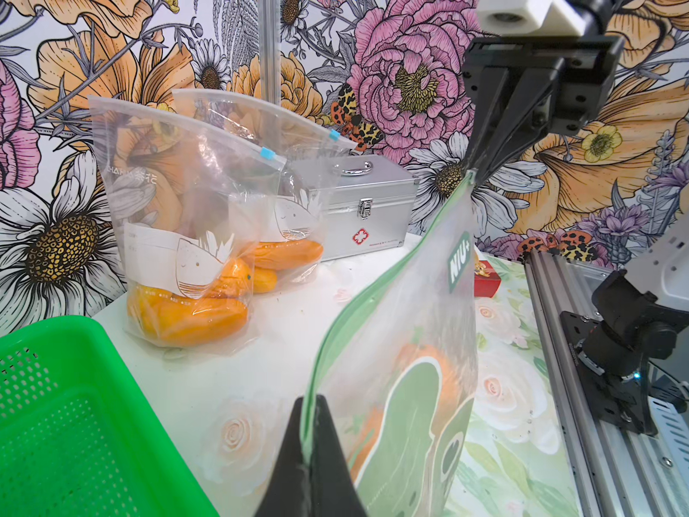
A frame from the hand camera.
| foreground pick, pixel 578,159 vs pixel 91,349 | pixel 91,349 |
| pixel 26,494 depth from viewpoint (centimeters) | 27.1 |
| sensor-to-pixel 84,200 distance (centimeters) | 39.3 |
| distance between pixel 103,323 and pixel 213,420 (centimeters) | 26.1 |
